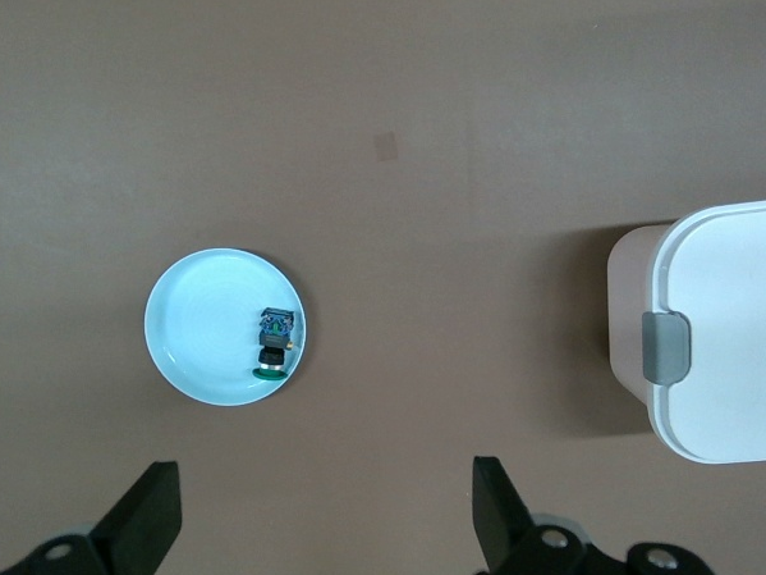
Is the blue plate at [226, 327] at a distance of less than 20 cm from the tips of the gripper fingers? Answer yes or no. no
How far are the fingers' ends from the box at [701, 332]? about 42.1 cm
